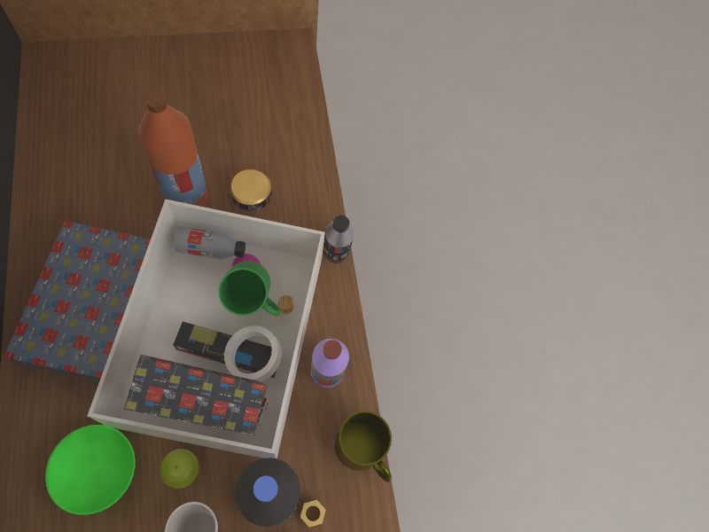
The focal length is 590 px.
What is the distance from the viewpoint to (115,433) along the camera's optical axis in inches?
39.82

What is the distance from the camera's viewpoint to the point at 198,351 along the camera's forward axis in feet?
3.513

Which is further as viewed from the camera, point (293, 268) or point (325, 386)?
point (293, 268)

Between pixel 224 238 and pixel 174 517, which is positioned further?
pixel 224 238

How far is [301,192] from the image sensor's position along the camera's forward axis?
1.265 metres

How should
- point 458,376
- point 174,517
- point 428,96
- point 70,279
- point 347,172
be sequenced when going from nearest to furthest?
point 174,517 → point 70,279 → point 458,376 → point 347,172 → point 428,96

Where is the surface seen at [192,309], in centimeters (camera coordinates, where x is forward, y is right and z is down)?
(113.8, -31.0, 8.4)

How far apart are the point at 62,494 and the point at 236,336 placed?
376 millimetres

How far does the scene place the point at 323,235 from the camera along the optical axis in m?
1.097

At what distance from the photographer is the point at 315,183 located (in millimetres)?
1277

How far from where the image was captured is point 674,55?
2.467 m

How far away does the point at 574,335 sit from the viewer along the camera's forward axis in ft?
6.331

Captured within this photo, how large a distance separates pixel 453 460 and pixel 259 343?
90.5 centimetres

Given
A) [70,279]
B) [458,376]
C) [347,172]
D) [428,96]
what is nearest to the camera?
[70,279]

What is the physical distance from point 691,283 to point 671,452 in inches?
23.45

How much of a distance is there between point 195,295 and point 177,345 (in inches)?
4.59

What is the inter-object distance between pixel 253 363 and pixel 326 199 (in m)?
0.393

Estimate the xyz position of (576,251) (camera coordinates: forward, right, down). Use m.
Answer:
(2.054, 0.767, -0.051)

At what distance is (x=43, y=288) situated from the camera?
1073mm

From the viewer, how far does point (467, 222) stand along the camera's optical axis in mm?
2058

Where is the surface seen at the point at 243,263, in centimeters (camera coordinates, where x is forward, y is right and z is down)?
(107.7, -20.2, -0.4)

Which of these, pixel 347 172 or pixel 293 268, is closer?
pixel 293 268

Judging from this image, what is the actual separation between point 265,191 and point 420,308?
85.2 cm
